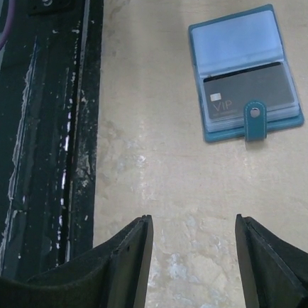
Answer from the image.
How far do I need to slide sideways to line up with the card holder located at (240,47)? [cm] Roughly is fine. right 5
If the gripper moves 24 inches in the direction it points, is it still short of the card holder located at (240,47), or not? no
